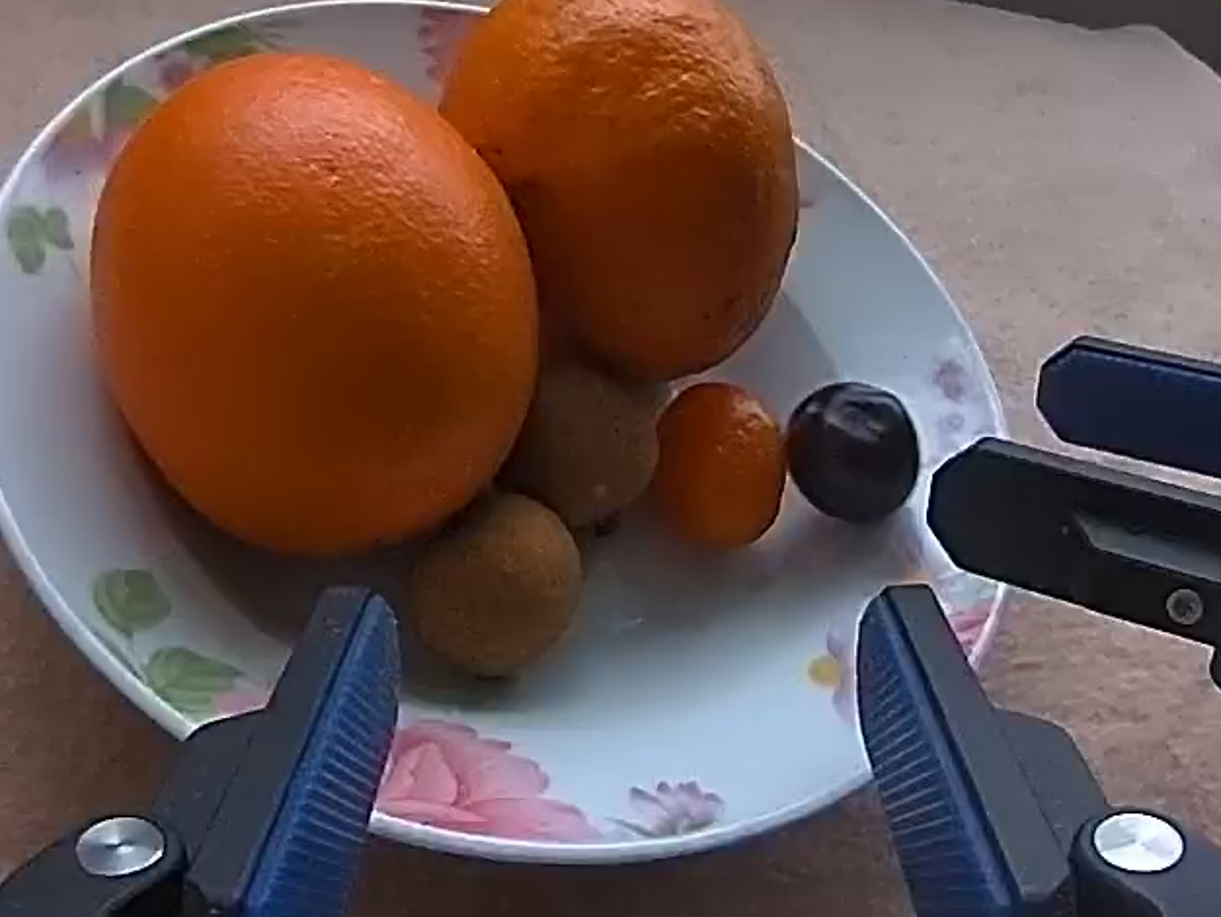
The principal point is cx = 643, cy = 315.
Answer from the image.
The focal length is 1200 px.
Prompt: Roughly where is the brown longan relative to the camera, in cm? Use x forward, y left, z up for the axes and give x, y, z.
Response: 16.7, 1.9, -3.9

